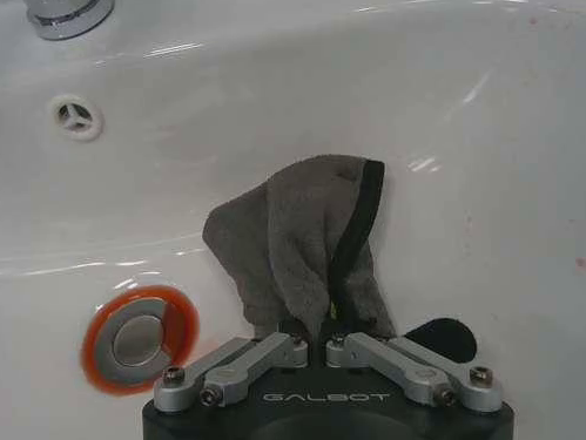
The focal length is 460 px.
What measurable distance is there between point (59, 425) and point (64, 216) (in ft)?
0.405

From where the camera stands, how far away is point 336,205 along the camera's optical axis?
0.208 m

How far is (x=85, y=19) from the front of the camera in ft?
0.824

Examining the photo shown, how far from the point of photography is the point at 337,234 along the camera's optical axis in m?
0.204

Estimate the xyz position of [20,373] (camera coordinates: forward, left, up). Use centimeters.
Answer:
(27.6, 16.7, -9.4)

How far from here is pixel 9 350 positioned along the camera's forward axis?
28.3cm

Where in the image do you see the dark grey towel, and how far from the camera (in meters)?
[301, 251], 0.198 meters

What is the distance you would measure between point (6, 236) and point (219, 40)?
7.48 inches

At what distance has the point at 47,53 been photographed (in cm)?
25.1

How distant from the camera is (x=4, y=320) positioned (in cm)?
29.1

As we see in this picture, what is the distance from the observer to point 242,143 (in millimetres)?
255

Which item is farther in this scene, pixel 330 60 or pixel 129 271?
pixel 129 271

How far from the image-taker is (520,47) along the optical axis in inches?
8.37

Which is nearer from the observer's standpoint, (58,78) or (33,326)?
(58,78)

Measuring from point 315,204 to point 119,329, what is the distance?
15.3 cm

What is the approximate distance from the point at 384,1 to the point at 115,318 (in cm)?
23.4

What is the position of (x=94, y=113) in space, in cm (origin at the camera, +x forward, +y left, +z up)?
(24.7, 10.8, 5.8)

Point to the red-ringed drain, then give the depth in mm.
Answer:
(140,338), 269 mm

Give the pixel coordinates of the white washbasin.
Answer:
(530,127)

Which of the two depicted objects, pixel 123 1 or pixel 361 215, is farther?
pixel 123 1
